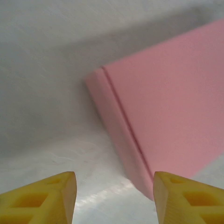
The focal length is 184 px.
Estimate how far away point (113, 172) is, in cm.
16.3
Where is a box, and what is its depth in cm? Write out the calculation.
Location: (185, 103)
Opposite edges: (163, 43), (210, 161)
Size in pixels = sqrt((210 - 163)**2 + (161 - 43)**2) = 127 px
True size ~ 10.1 cm
Distance from the camera = focal length * true size / size in pixels = 184 * 10.1 / 127 = 14.6 cm
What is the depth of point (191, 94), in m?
0.14
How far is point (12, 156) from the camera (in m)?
0.13
